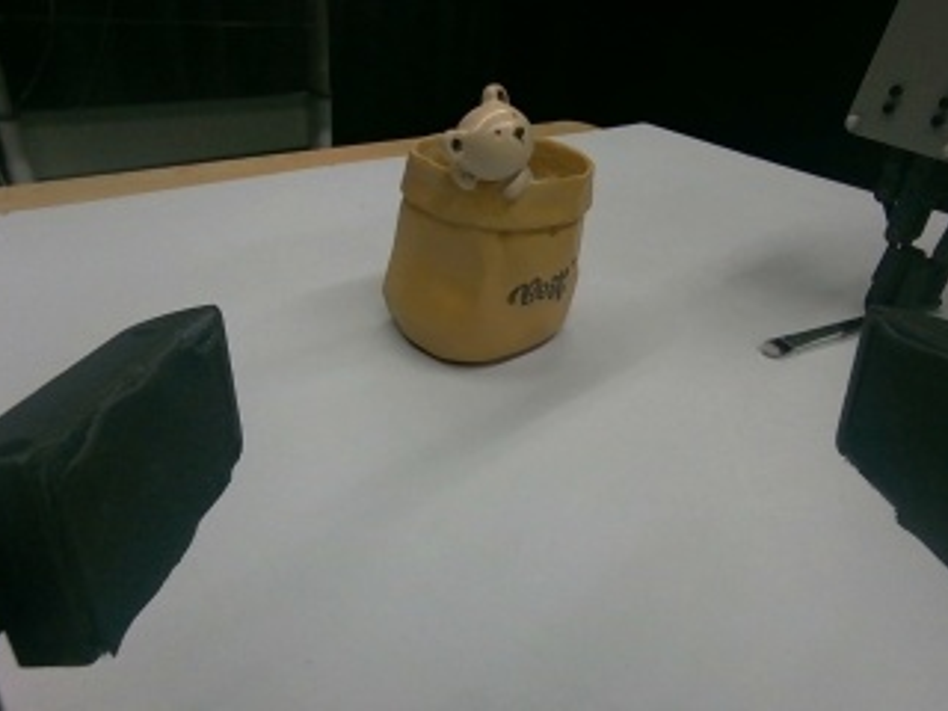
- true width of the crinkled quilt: not in this picture
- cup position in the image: (490, 253)
